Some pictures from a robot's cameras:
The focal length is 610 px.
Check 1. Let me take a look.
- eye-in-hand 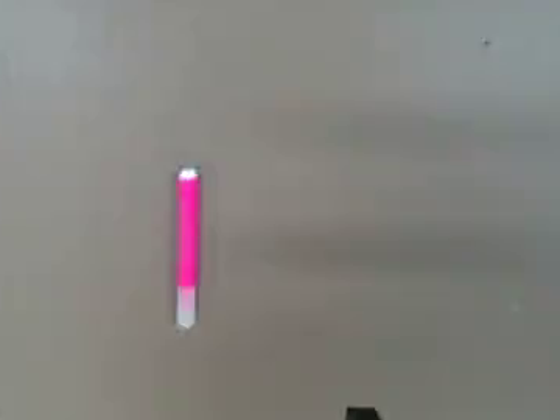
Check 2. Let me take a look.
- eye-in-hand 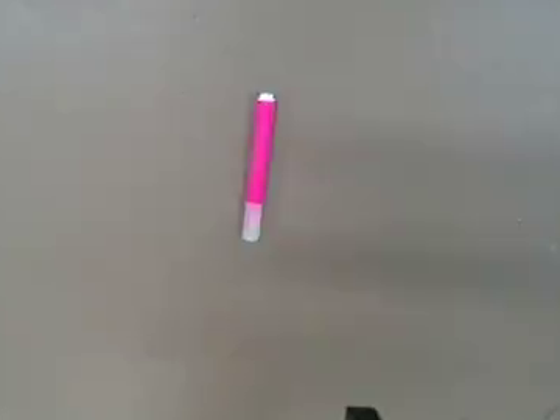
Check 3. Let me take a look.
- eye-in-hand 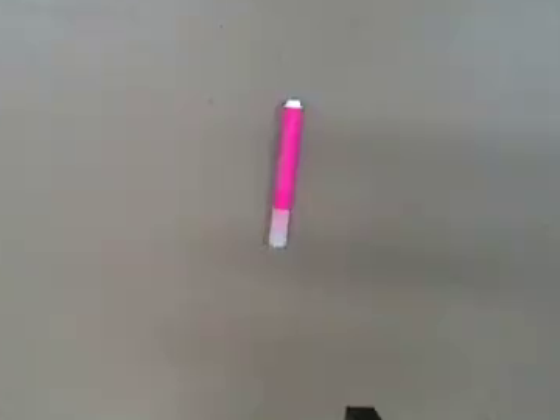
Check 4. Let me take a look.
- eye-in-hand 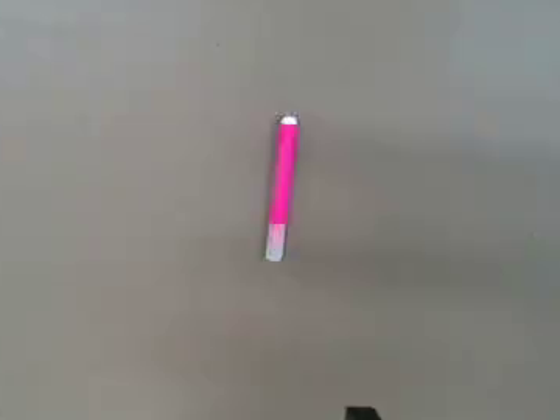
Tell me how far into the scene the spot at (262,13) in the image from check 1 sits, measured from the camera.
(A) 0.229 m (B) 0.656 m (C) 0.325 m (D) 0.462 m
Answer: (D) 0.462 m
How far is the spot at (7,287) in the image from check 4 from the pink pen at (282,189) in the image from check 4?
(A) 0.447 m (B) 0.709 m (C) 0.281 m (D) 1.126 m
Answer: (C) 0.281 m
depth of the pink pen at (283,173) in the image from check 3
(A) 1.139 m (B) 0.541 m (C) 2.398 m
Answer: (B) 0.541 m
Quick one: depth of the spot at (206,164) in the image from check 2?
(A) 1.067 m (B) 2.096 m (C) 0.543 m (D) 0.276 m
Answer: (C) 0.543 m
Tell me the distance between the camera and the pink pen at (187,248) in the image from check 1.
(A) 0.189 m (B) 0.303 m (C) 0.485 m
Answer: (C) 0.485 m
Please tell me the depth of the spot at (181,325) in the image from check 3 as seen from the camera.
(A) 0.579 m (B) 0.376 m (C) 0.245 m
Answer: (A) 0.579 m
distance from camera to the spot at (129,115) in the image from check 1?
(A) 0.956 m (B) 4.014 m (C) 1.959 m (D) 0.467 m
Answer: (D) 0.467 m
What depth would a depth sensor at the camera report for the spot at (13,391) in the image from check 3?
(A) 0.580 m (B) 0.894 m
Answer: (A) 0.580 m
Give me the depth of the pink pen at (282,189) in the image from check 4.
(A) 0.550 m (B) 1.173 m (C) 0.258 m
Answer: (A) 0.550 m
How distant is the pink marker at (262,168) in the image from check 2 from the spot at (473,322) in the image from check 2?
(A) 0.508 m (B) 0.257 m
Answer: (B) 0.257 m
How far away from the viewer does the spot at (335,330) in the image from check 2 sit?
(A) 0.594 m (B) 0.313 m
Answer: (A) 0.594 m
